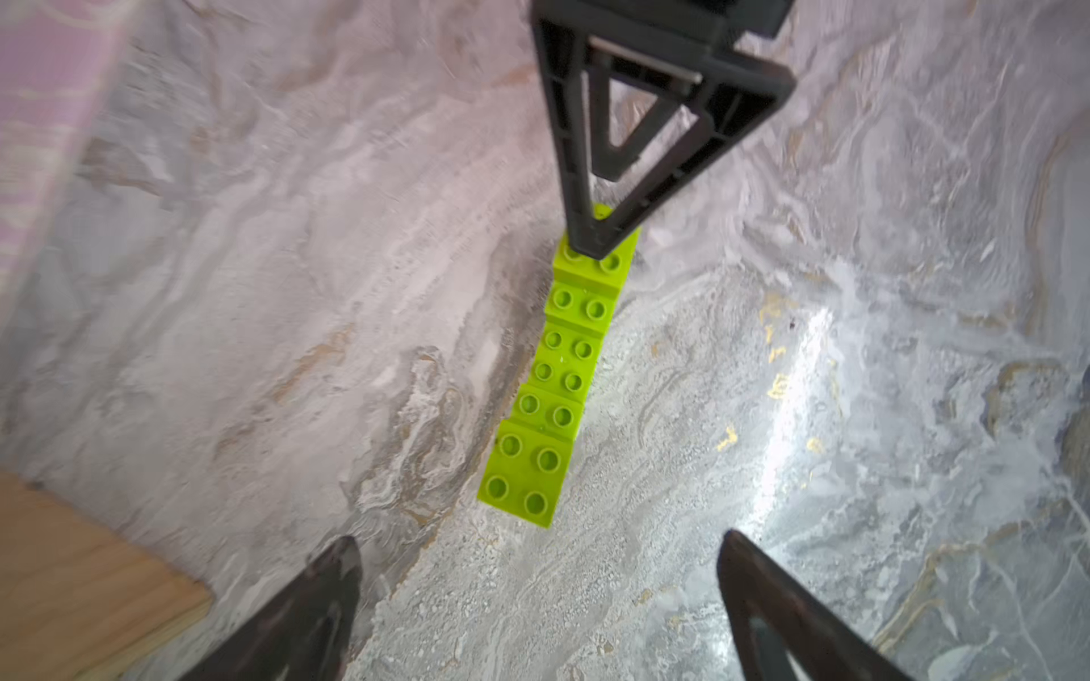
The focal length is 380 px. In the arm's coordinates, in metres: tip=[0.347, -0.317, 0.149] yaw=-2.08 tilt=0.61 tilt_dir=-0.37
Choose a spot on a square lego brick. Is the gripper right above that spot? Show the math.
Square lego brick: pixel (531, 457)
Where the gripper would land: (556, 487)
Error right in the picture ~ -0.010 m
Error up in the picture ~ 0.012 m
Picture right, in the arm's axes = (cos(yaw), sin(yaw)) = (cos(-2.08), sin(-2.08)) = (-0.487, -0.873)
Picture up, in the arm's axes = (-sin(yaw), cos(yaw)) = (0.873, -0.487)
Move = error right * picture right + error up * picture up = -0.010 * (-0.487, -0.873) + 0.012 * (0.873, -0.487) = (0.015, 0.003) m
New position = tip + move = (0.347, -0.317) + (0.015, 0.003) = (0.362, -0.314) m
Distance to move = sqrt(0.015**2 + 0.003**2) = 0.015 m
Lined up (within 0.02 m)? 0.015 < 0.02, so yes
